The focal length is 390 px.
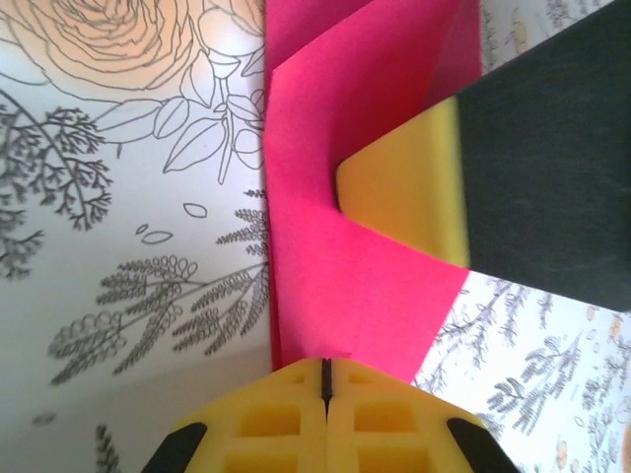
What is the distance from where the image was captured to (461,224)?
79mm

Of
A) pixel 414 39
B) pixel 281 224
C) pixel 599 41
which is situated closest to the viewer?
pixel 599 41

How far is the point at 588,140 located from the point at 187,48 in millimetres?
83

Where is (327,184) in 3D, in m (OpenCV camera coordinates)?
(0.002, -0.014, 0.105)

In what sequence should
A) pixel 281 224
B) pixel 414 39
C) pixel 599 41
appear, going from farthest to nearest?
pixel 414 39
pixel 281 224
pixel 599 41

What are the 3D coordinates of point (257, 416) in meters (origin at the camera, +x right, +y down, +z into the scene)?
(-0.011, 0.033, 0.070)

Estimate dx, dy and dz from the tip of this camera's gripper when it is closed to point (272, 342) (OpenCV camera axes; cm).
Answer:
(-1.4, -0.7, 0.5)

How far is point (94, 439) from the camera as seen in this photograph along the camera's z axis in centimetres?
7.6

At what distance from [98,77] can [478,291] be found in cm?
14.0

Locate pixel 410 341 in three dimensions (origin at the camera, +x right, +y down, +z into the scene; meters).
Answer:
(0.030, 0.034, 0.125)

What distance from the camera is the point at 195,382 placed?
0.287 feet

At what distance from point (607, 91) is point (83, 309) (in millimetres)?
104

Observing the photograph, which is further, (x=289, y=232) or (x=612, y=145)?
(x=289, y=232)

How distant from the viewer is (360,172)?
0.316 ft

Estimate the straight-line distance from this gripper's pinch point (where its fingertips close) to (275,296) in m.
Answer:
0.024

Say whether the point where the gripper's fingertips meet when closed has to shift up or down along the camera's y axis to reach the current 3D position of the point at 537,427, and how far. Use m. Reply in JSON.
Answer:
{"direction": "down", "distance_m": 0.055}

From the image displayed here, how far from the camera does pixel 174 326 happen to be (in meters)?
0.085

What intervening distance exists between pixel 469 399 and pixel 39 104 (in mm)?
161

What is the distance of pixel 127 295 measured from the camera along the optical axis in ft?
0.260

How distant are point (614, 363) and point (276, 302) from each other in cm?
24.0

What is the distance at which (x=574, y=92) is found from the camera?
6.7 cm

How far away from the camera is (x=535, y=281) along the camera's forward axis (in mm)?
75

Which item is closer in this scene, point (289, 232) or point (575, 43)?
point (575, 43)

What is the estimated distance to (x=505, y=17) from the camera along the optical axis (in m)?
0.158

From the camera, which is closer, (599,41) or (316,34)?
(599,41)

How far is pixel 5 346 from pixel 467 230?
0.294ft

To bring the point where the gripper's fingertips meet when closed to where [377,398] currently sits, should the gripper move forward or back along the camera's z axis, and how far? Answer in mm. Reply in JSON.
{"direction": "back", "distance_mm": 24}
